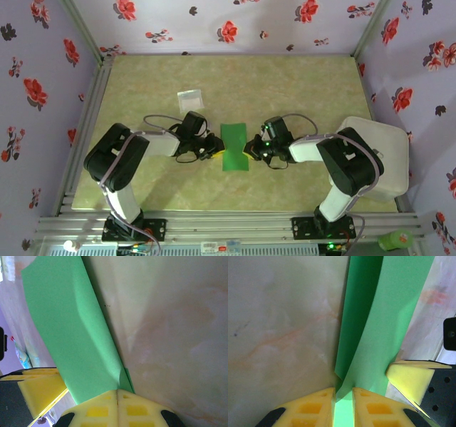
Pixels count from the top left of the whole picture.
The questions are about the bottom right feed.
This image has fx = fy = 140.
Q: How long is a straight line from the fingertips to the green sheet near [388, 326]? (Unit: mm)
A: 60 mm
